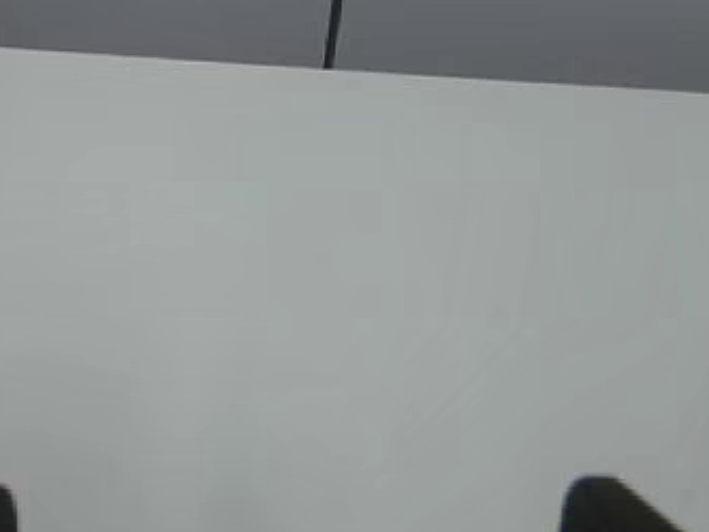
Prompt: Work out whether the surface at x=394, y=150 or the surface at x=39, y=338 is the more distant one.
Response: The surface at x=394, y=150 lies farther out.

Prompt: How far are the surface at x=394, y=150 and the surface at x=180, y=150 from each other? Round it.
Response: roughly 11 cm

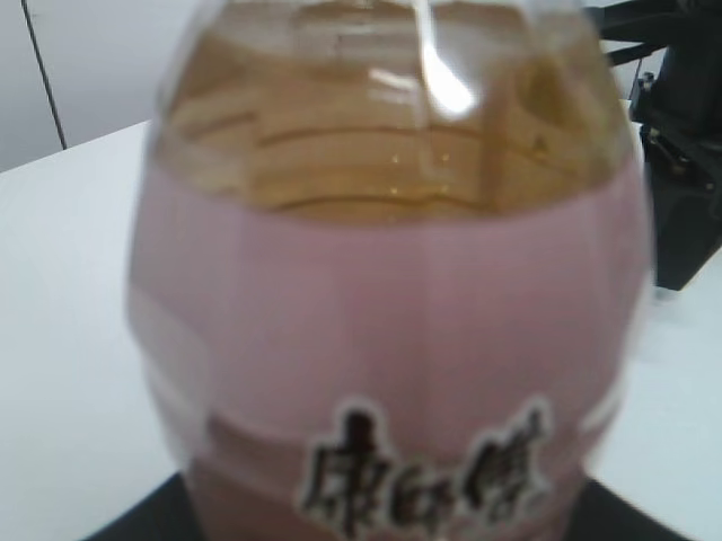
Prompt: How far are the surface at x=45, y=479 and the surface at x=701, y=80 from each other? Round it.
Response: roughly 33 cm

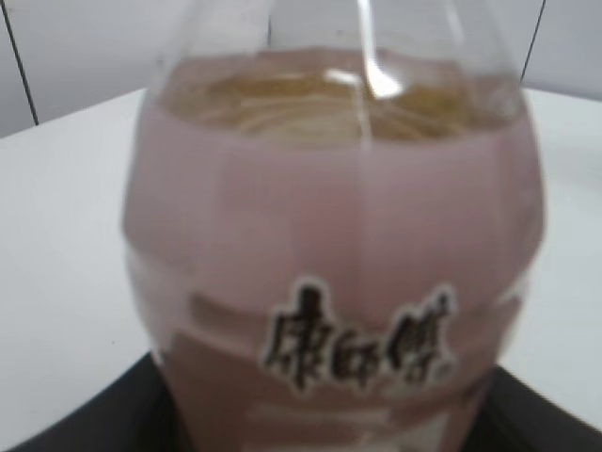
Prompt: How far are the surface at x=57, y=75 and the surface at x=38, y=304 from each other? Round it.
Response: roughly 35 cm

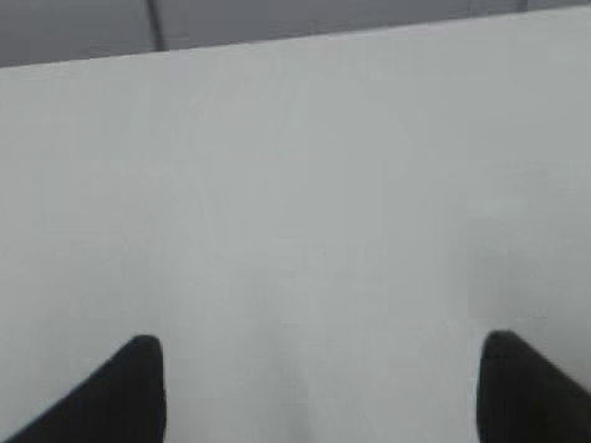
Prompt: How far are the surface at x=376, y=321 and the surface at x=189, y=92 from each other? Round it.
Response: roughly 23 cm

